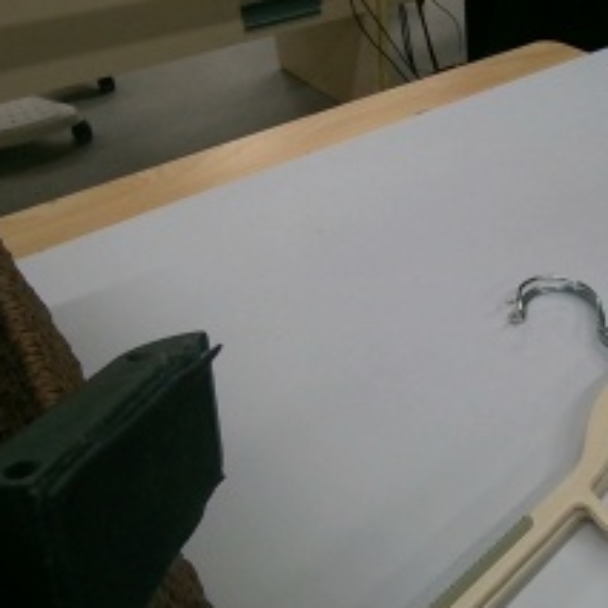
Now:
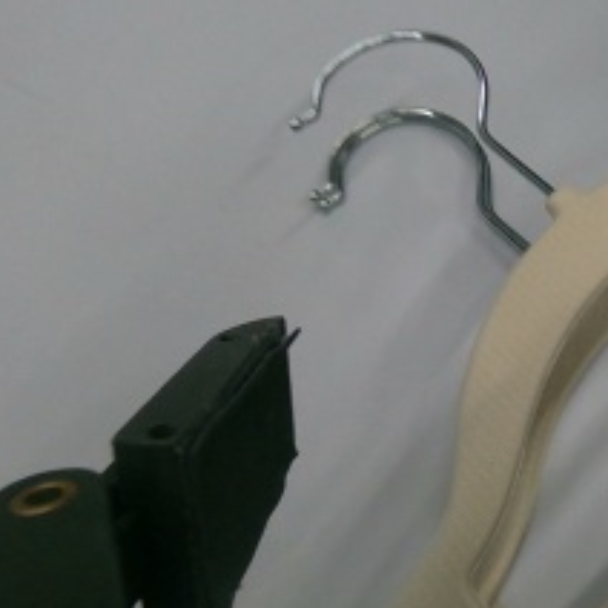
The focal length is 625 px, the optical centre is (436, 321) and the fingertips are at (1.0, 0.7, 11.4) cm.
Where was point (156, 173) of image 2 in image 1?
[425, 296]
